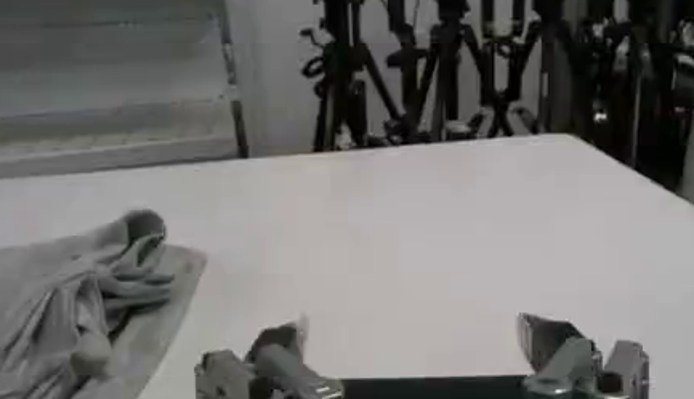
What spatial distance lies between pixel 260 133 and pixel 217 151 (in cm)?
51.7

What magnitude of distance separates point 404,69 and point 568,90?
0.428 m

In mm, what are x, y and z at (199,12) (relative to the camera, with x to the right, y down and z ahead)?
(-362, -466, 1385)

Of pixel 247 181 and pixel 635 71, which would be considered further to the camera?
pixel 635 71

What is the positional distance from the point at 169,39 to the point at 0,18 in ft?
1.199

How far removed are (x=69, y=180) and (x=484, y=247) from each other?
1.810ft

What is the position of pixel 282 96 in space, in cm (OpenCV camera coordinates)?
(-18.5, -30.3, 162.2)

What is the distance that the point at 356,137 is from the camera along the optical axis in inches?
46.00

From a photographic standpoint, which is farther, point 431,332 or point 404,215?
point 404,215

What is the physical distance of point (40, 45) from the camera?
4.480 ft

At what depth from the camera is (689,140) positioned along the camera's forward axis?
132.8cm

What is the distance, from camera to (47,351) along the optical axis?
0.341 meters

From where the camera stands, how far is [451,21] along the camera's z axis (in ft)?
4.134

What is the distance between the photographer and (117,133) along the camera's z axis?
1.214 meters

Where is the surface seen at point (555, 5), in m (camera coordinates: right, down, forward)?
(0.519, -0.482, 1.285)

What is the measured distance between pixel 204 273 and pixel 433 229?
0.206m

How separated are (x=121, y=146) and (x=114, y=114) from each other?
316 mm

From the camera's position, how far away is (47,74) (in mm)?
1388

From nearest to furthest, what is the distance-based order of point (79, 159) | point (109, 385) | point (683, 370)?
1. point (683, 370)
2. point (109, 385)
3. point (79, 159)

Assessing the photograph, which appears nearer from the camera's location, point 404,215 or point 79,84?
point 404,215

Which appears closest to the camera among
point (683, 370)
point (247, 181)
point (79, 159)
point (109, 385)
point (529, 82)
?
point (683, 370)

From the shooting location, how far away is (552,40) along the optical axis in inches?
50.92

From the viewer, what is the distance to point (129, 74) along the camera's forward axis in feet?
4.631
